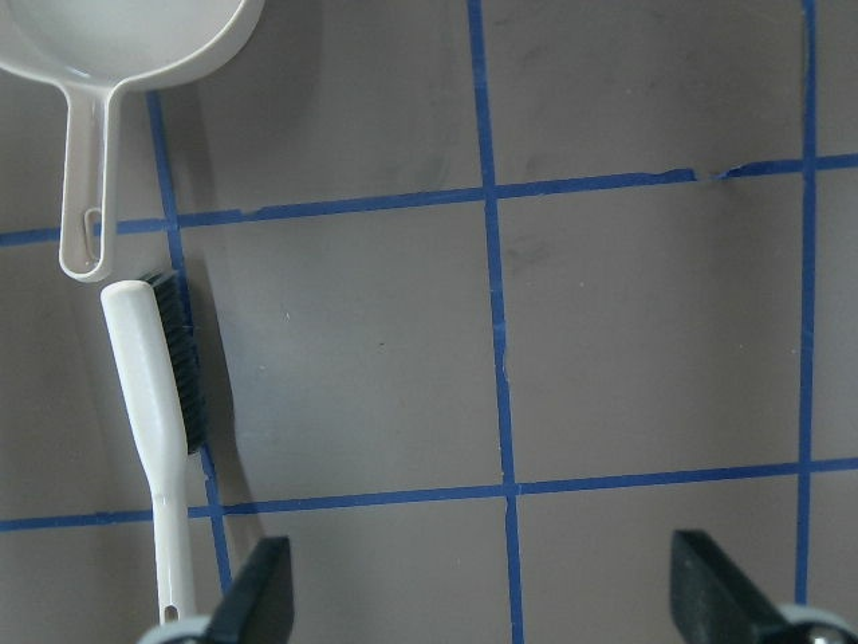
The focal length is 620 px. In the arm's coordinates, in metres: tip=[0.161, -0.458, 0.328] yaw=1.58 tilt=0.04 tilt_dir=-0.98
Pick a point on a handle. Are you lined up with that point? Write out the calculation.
Handle: at (94, 108)
Spot straight below the gripper: (461, 348)
Offset right in the image ~ -0.242 m
Offset up in the image ~ 0.174 m
Image right, in the arm's axes = (cos(yaw), sin(yaw)) = (cos(1.58), sin(1.58)) = (-0.009, 1.000)
Image up, in the arm's axes = (-sin(yaw), cos(yaw)) = (-1.000, -0.009)
Move = offset right * image right + offset up * image up = -0.242 * (-0.009, 1.000) + 0.174 * (-1.000, -0.009) = (-0.172, -0.244) m
Target = tip + move = (0.161, -0.458) + (-0.172, -0.244) = (-0.011, -0.702) m
Distance to move = sqrt((-0.172)**2 + (-0.244)**2) = 0.299 m
Lined up (within 0.02 m)? 0.299 >= 0.02, so no
